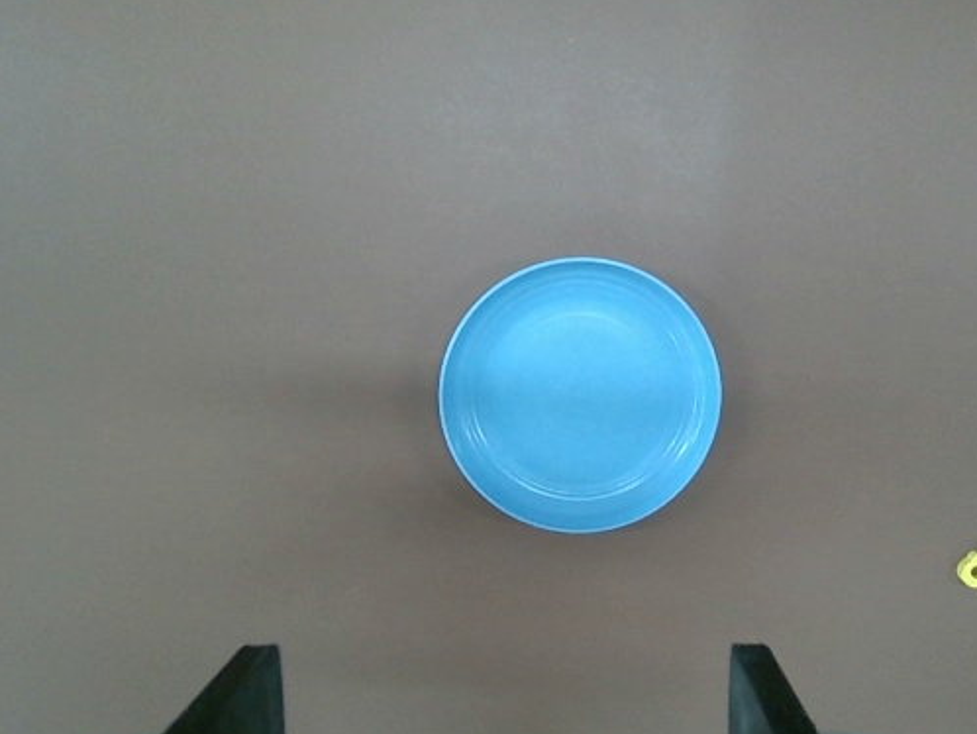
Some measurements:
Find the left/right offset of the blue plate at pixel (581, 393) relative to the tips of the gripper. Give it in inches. Close to 1.1 in right.
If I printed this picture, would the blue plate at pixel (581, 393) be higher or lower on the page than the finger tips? The blue plate at pixel (581, 393) is higher in the picture.
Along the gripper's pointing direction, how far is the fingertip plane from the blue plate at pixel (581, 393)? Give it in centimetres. 38.9 cm from the fingertips.
